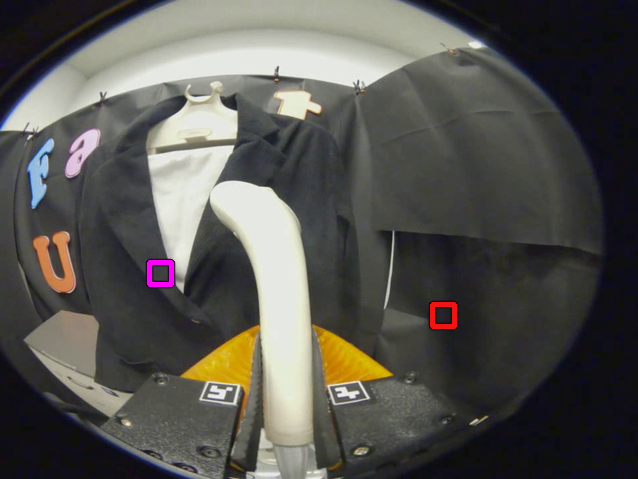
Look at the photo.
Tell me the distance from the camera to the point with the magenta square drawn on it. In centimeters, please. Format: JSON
{"answer_cm": 16.2}
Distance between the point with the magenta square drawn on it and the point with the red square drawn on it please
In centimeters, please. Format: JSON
{"answer_cm": 83.0}
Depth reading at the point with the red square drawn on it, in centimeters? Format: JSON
{"answer_cm": 63.9}
